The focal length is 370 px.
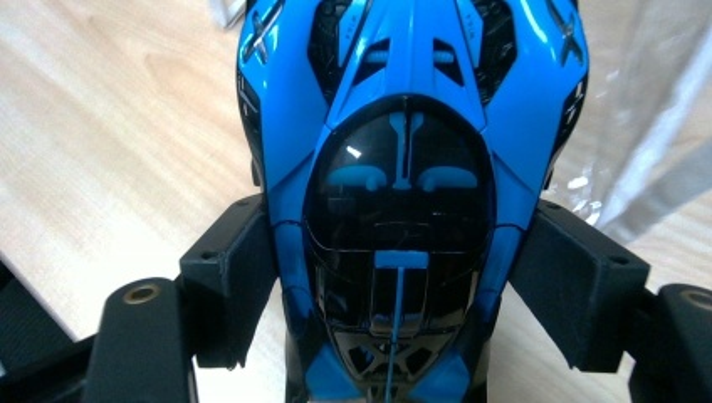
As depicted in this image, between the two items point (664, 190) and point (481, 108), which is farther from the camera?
point (664, 190)

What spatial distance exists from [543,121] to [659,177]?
0.15 m

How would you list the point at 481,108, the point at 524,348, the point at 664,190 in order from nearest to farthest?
1. the point at 481,108
2. the point at 524,348
3. the point at 664,190

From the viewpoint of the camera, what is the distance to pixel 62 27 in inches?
9.40

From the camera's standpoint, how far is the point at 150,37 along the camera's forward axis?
230 mm

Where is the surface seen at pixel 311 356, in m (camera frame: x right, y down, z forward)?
(-0.011, 0.039, 0.091)

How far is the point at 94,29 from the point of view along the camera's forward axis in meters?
0.24

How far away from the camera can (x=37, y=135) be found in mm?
207

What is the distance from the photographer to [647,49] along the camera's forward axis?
0.670 feet

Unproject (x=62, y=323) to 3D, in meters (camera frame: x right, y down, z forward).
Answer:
(-0.133, 0.056, 0.165)

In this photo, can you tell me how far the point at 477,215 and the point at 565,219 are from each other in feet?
0.08

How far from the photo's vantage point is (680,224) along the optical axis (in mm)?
165

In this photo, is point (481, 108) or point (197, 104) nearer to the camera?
point (481, 108)

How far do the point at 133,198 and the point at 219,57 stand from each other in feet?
0.32

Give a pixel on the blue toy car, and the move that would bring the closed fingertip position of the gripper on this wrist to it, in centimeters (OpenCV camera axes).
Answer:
[403,168], offset (0.1, -1.3, -4.0)

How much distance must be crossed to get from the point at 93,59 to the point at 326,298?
240 millimetres

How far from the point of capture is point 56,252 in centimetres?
17.8

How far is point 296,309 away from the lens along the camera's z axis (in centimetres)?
8.9
